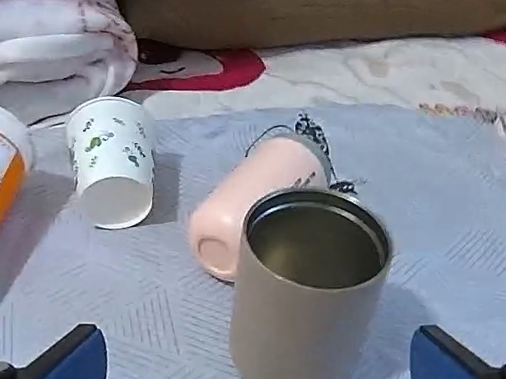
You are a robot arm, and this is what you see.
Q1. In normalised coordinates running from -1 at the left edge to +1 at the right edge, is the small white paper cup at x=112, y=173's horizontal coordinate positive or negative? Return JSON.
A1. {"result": "negative"}

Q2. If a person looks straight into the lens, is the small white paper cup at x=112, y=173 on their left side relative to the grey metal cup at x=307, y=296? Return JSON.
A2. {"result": "no"}

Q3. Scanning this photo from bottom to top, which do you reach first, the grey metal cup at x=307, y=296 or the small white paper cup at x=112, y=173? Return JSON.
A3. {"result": "the grey metal cup"}

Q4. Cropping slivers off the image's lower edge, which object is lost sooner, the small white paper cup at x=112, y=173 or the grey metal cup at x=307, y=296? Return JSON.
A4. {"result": "the grey metal cup"}

